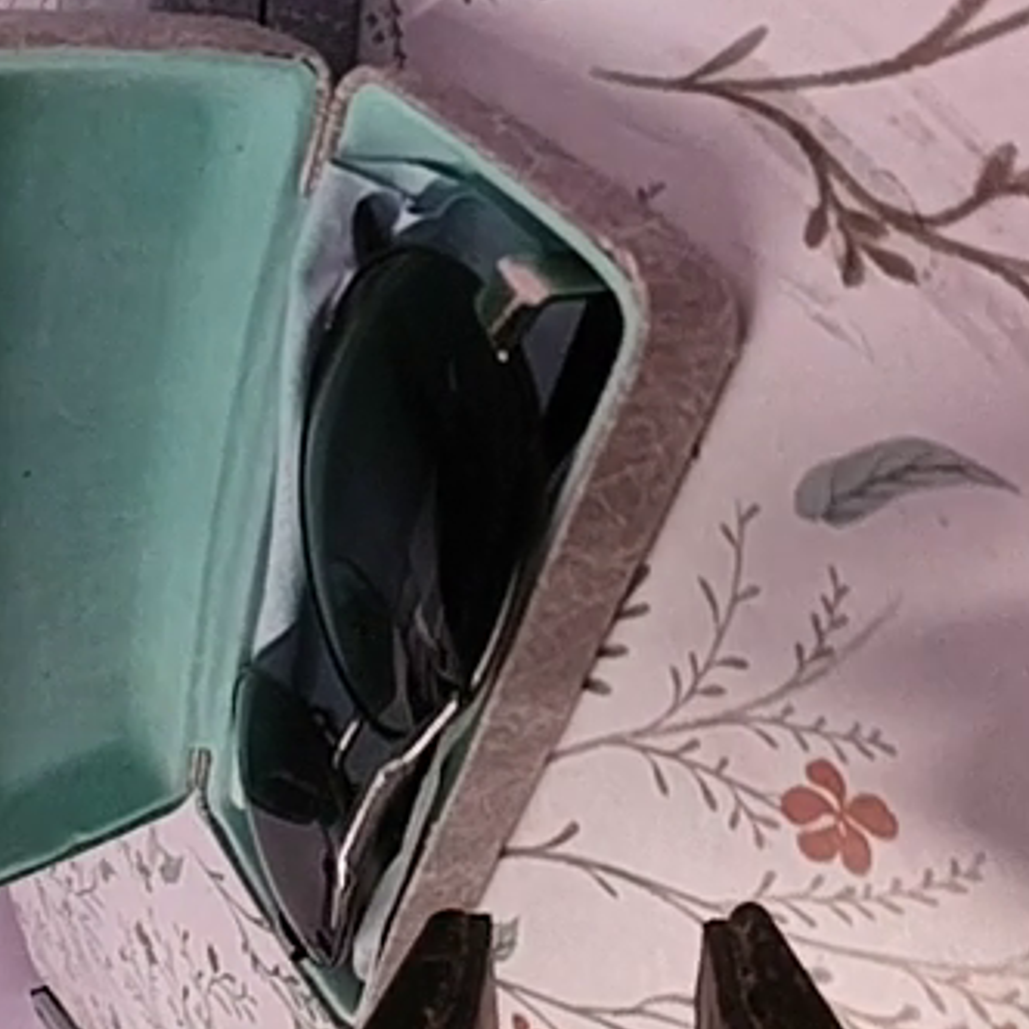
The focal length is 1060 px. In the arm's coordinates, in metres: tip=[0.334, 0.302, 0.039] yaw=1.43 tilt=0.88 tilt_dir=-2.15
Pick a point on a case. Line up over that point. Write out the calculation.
Case: pixel (69, 196)
Spot straight below the gripper: (792, 840)
Gap right in the image ≈ -0.070 m
Gap up in the image ≈ 0.077 m
Image right, in the arm's axes = (cos(yaw), sin(yaw)) = (cos(1.43), sin(1.43)) = (0.140, 0.990)
Image up, in the arm's axes = (-sin(yaw), cos(yaw)) = (-0.990, 0.140)
Move = gap right × image right + gap up × image up = -0.070 × (0.140, 0.990) + 0.077 × (-0.990, 0.140) = (-0.086, -0.059) m
New position = tip + move = (0.334, 0.302) + (-0.086, -0.059) = (0.248, 0.243) m
Length of the move = √((-0.086)² + (-0.059)²) = 0.104 m
Lined up before the move (within 0.02 m)? 0.104 ≥ 0.02, so no
